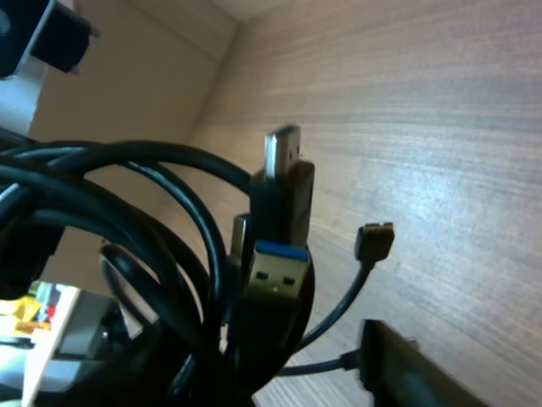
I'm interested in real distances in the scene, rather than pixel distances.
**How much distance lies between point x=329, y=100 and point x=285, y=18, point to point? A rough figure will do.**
31 centimeters

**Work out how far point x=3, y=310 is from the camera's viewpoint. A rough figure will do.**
221 centimeters

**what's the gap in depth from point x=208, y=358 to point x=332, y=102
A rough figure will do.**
42 centimeters

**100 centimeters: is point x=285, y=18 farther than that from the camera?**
no

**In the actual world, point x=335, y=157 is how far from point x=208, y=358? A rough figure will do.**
41 centimeters

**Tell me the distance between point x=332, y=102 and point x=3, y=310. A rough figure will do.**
254 centimeters

